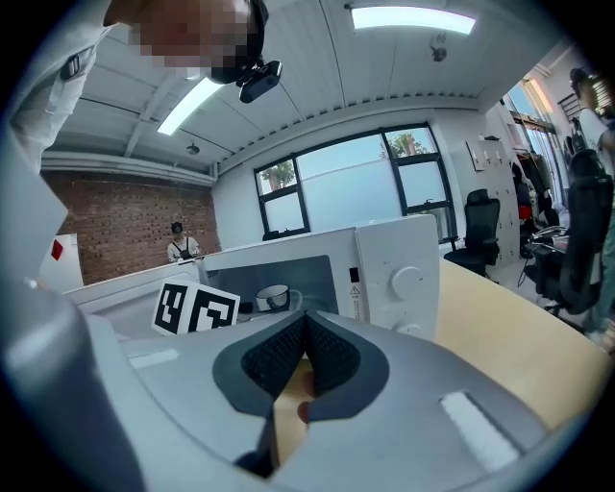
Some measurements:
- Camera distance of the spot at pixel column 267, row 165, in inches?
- 108.5 in.
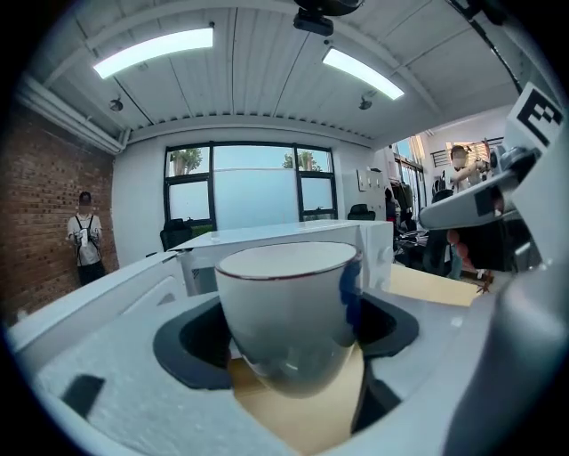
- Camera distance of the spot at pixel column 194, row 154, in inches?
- 82.4 in.
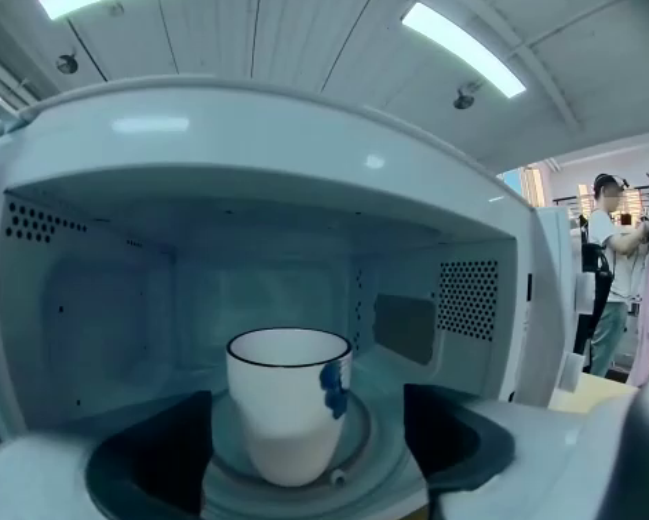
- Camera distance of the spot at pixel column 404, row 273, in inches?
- 9.9 in.
